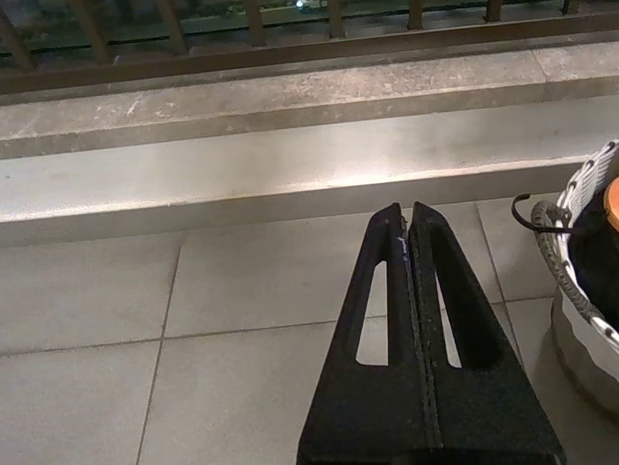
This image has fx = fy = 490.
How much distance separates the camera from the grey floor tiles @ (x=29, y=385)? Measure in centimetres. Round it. Around 89 cm.
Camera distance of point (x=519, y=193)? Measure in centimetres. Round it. Around 96 cm.
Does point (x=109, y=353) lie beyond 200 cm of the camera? No.
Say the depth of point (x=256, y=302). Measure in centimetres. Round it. Around 92 cm.
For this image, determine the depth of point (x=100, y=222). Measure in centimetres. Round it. Around 104 cm.
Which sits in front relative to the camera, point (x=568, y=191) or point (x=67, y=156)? Point (x=568, y=191).
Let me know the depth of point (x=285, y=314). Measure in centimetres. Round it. Around 89 cm.
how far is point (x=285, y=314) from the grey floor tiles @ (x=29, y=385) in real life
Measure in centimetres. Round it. Around 45 cm.
